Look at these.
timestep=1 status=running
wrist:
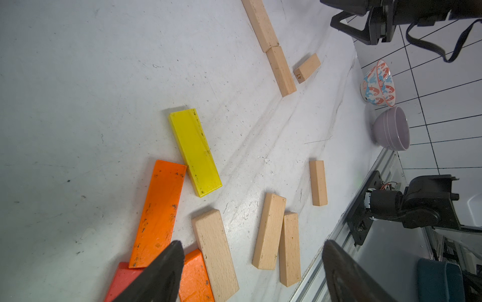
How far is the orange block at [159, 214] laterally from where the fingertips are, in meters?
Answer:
0.084 m to the left
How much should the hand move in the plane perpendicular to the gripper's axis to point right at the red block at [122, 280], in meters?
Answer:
0.104 m to the left, then 0.062 m down
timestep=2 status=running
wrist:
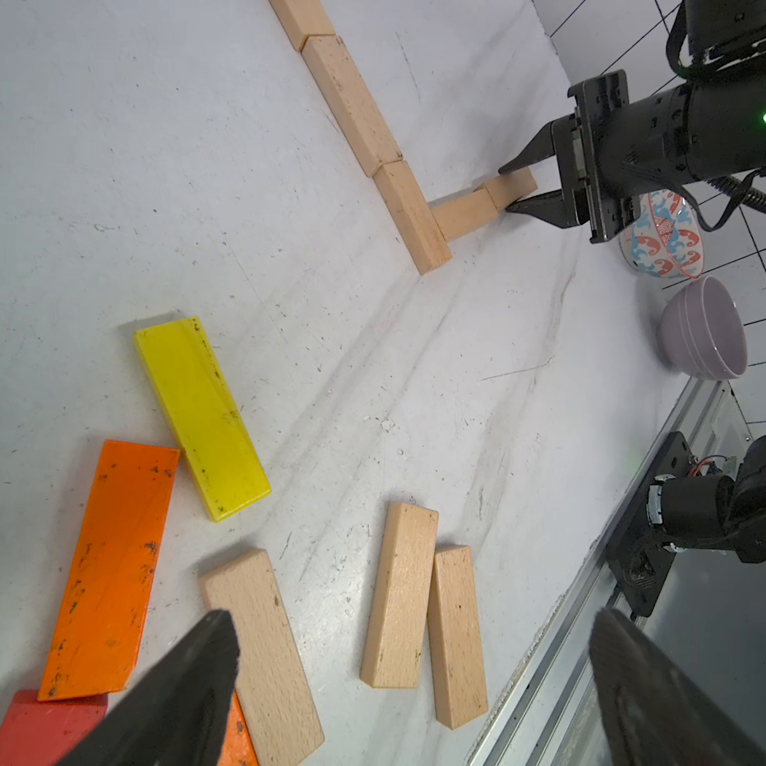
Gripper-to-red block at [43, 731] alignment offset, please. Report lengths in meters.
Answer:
0.126 m to the left, then 0.081 m down
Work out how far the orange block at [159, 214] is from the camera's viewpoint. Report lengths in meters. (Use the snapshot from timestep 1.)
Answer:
0.158 m
